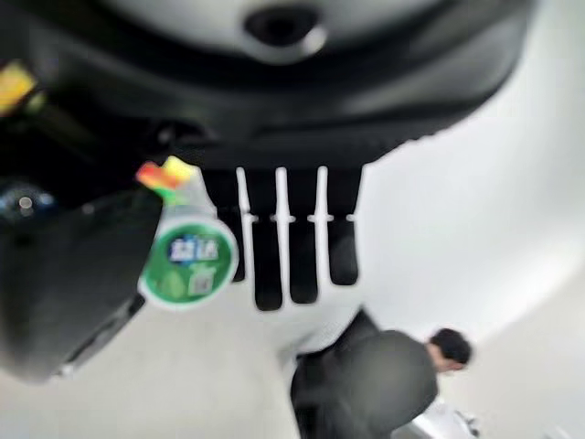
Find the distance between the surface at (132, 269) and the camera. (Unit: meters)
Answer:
roughly 0.095 m
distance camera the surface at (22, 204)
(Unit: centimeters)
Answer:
roughly 6.5 cm
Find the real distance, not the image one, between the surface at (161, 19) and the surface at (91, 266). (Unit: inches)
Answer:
roughly 2.7 in
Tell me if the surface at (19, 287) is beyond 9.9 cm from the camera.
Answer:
no
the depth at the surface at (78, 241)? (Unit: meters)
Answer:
roughly 0.074 m
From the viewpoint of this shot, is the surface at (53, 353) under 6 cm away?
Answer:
no
